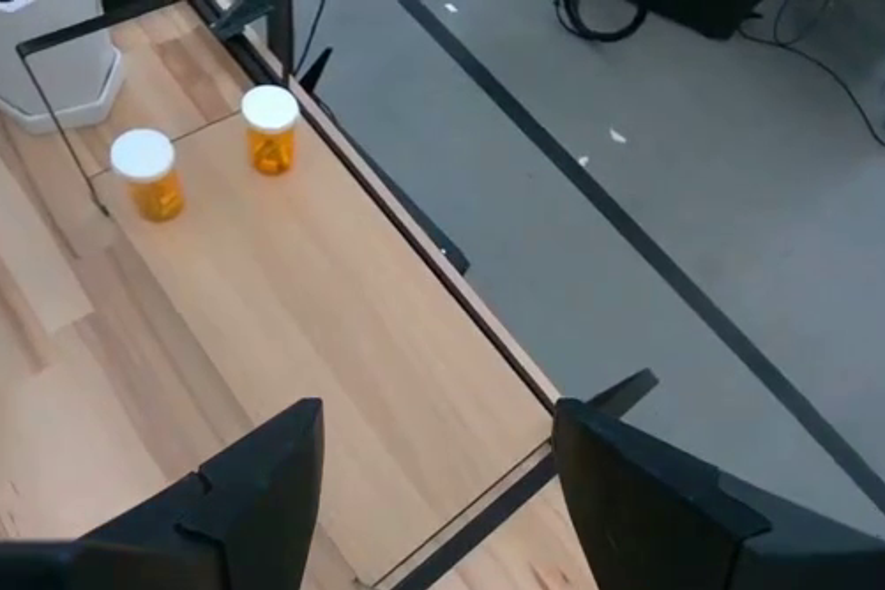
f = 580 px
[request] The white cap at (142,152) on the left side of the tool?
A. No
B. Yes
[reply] B
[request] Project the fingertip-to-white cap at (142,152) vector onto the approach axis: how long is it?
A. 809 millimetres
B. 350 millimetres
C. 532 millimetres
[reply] B
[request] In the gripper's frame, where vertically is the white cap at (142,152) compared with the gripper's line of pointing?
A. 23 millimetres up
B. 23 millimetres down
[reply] A
